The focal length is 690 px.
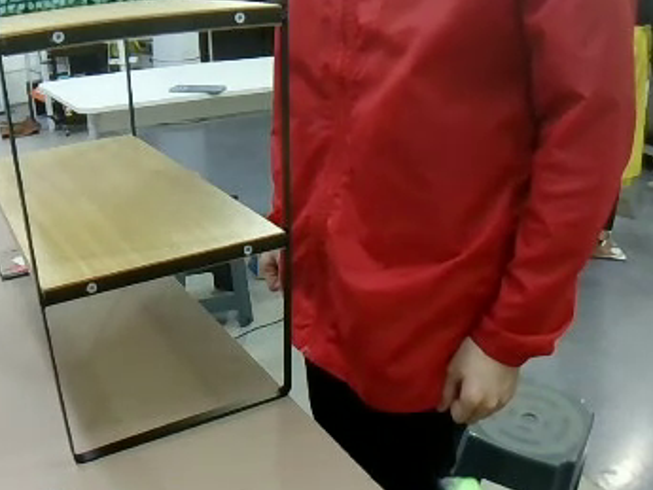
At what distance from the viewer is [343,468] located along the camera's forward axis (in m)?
0.53

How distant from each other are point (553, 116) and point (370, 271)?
23.7 cm

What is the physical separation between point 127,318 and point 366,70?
1.223ft

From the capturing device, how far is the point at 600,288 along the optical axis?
101.32 inches

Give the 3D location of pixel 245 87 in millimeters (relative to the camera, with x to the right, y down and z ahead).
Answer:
(-252, -508, 2146)

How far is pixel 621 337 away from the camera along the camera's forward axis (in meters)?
2.23

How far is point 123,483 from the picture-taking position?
0.50 meters

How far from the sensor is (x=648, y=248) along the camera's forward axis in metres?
2.95

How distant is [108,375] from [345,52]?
0.40m

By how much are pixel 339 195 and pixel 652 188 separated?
3.63 m

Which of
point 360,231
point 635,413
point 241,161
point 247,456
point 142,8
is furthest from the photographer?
point 241,161

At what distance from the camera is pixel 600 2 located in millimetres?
515

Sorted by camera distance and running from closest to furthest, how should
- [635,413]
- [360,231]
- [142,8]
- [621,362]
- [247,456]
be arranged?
[142,8] < [247,456] < [360,231] < [635,413] < [621,362]

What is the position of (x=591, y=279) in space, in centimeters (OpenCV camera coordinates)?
(108.3, 12.0, 263.7)

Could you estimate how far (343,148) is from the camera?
689mm

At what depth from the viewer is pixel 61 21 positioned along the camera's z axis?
1.341 feet

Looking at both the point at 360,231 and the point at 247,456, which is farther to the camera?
the point at 360,231

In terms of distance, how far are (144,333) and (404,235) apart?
11.57 inches

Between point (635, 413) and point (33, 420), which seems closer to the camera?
point (33, 420)

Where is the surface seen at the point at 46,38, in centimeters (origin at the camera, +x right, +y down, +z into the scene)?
(-17.0, -13.3, 38.7)

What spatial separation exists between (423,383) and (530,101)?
303 mm

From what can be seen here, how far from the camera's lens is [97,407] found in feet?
1.92
